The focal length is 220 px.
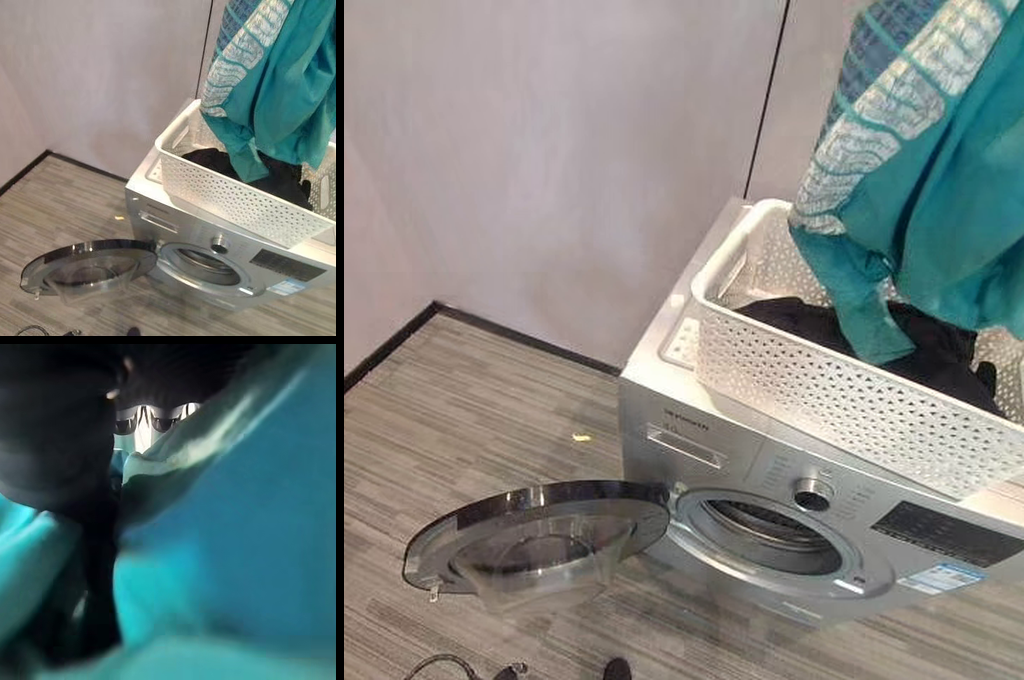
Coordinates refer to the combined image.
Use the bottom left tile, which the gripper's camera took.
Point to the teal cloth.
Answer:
(266,519)

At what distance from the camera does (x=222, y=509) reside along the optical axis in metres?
0.073

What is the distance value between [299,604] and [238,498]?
0.107 ft

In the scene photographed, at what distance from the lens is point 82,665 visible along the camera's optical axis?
0.050 meters

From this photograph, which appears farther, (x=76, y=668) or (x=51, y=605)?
(x=51, y=605)

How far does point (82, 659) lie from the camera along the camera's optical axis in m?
0.057

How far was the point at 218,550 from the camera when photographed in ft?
0.228

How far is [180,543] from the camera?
0.243ft

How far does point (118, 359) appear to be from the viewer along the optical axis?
7.0cm

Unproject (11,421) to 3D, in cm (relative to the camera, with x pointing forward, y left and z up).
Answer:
(6.2, 4.6, 2.7)

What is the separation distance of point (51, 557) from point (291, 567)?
0.075 metres

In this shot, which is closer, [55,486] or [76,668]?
[76,668]

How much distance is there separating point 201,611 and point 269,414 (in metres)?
0.062

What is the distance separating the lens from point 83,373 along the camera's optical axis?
66 mm

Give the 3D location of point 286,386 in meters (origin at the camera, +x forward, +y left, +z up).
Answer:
(0.098, -0.047, 0.051)

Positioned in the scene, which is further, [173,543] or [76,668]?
[173,543]

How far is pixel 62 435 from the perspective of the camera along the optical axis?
0.234ft
